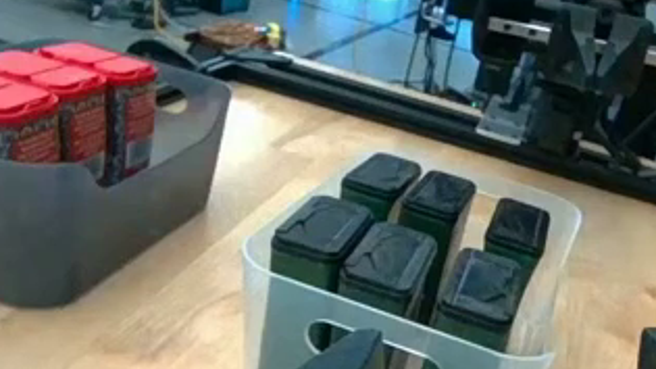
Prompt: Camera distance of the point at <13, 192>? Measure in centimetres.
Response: 33.2 centimetres.

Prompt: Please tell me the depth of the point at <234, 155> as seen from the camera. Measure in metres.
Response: 0.595 metres.

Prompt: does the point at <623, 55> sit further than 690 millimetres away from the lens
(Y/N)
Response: N.

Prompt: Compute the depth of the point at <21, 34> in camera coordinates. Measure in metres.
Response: 3.771 metres.

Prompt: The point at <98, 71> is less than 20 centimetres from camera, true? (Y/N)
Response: N.

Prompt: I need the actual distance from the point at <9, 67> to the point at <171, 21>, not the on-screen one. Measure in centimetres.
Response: 419.7 centimetres.

